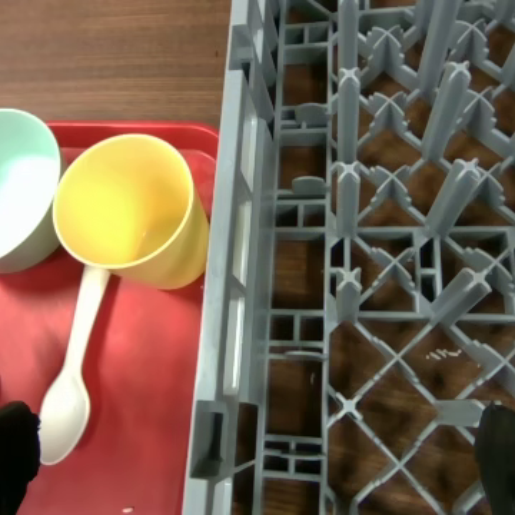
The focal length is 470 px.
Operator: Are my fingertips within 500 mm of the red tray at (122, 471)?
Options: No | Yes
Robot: Yes
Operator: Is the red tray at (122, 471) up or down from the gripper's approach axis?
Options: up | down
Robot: down
